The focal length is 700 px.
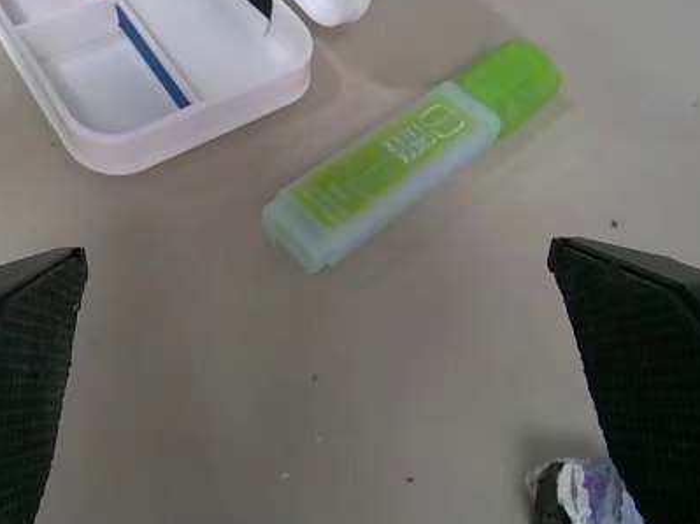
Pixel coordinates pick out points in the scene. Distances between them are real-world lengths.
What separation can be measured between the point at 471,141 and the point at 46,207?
0.131 m

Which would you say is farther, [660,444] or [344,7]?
[344,7]

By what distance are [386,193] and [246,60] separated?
7.9 centimetres

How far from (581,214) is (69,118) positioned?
160 mm

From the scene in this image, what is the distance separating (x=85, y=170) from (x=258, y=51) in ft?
0.250

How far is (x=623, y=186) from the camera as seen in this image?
0.769ft

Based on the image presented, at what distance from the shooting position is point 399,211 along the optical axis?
0.203m

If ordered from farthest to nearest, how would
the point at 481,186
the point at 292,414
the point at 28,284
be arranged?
the point at 481,186
the point at 292,414
the point at 28,284

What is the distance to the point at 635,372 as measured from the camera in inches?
3.38

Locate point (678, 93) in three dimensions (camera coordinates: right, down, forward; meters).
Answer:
(0.119, -0.062, 0.262)

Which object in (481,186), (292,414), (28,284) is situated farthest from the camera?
(481,186)

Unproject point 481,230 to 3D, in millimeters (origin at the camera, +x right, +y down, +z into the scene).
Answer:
(39, -10, 217)

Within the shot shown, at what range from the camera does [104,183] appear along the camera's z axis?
0.205 m

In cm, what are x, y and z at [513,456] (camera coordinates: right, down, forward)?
(4.0, 4.8, 18.1)

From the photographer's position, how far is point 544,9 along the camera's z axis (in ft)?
0.906

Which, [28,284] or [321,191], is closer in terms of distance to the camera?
[28,284]

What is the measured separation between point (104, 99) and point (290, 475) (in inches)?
5.30

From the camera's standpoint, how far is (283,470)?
17.0 centimetres

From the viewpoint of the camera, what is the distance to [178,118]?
0.197 m

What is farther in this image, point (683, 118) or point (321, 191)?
point (683, 118)

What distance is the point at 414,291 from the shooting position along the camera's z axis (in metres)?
0.202

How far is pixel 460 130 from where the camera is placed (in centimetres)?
21.7
